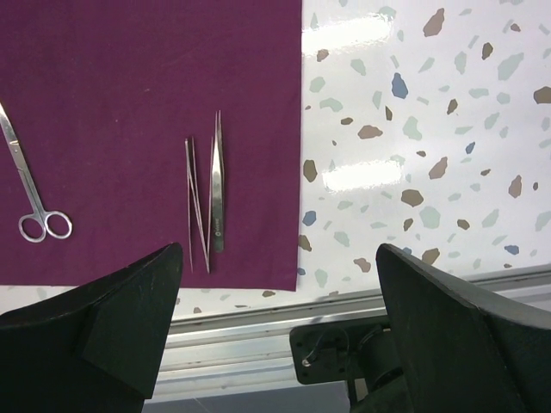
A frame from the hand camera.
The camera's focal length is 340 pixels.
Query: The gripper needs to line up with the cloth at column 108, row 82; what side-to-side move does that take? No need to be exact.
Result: 6in to the left
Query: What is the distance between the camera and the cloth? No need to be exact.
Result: 11in
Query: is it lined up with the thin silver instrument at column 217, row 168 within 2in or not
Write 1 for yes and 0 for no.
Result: 0
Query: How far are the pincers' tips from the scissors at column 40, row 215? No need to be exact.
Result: 11in
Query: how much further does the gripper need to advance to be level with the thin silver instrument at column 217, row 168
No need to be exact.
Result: 6in
